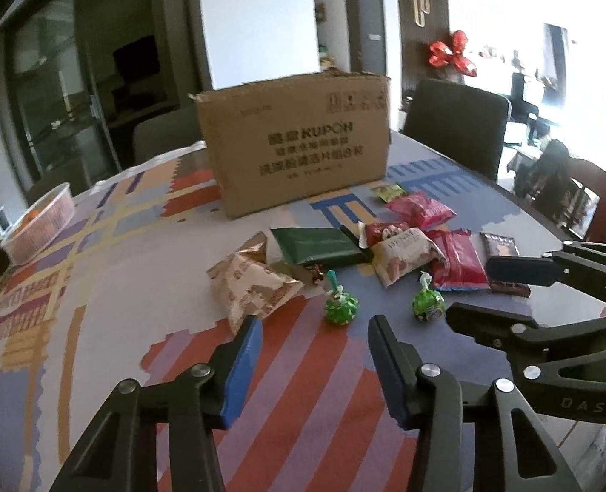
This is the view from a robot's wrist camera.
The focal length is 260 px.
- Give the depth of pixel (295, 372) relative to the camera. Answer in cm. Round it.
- It's roughly 16 centimeters from the lens.
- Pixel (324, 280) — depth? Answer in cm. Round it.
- I'd estimate 23 centimeters.
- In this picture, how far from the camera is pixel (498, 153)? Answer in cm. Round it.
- About 55 centimeters.
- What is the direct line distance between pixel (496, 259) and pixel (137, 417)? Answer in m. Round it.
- That's roughly 0.21 meters.
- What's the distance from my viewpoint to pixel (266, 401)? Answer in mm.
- Its depth is about 148 millimeters.
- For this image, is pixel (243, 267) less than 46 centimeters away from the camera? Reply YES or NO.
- YES
